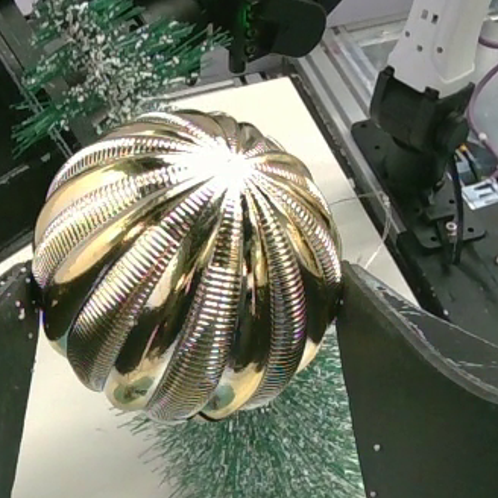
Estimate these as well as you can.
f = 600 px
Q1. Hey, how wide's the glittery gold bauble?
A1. 0.070 m

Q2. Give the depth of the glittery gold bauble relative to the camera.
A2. 0.126 m

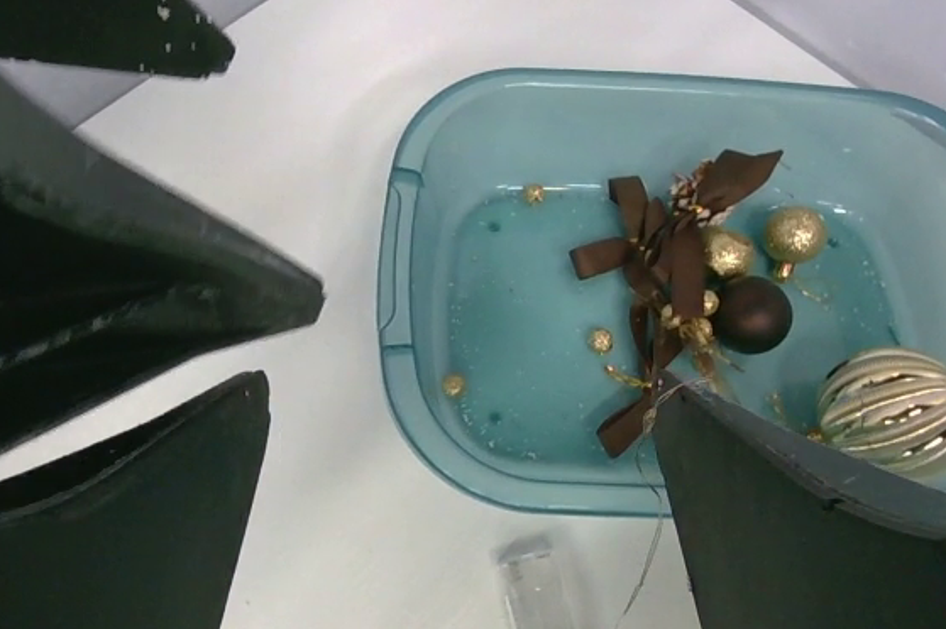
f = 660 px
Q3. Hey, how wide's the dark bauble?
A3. 0.043 m

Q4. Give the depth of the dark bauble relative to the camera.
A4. 0.384 m

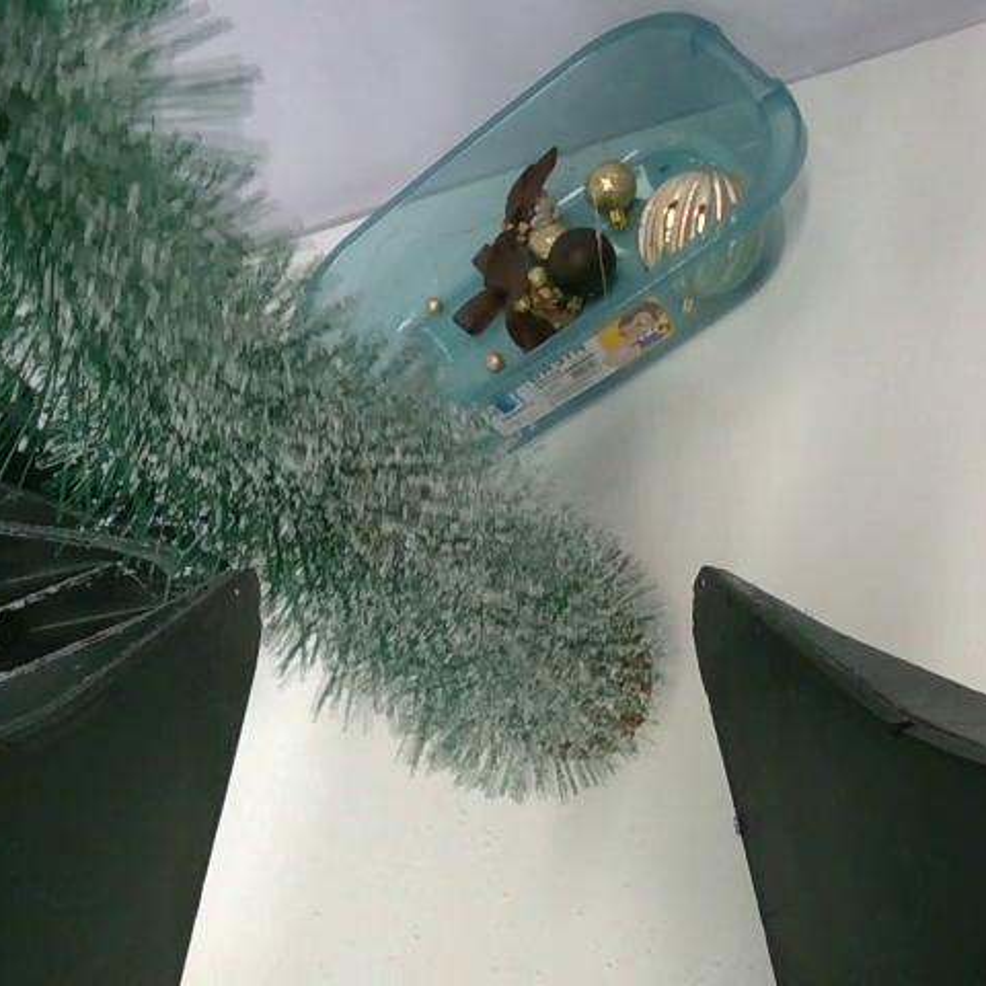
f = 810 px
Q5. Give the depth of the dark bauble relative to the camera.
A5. 0.539 m

